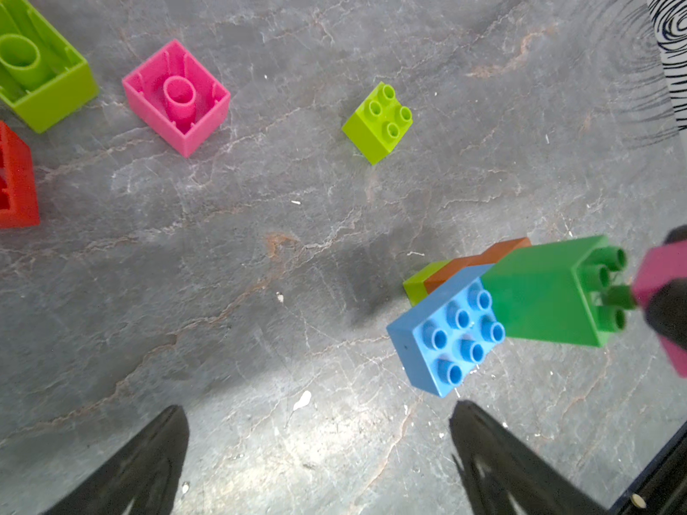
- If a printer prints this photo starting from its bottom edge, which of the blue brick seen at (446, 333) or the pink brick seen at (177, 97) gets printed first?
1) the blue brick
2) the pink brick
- 1)
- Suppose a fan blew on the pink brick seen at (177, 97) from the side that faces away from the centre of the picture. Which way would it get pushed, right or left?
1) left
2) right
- 2)
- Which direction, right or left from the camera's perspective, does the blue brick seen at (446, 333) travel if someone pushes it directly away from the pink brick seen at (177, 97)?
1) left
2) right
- 2)
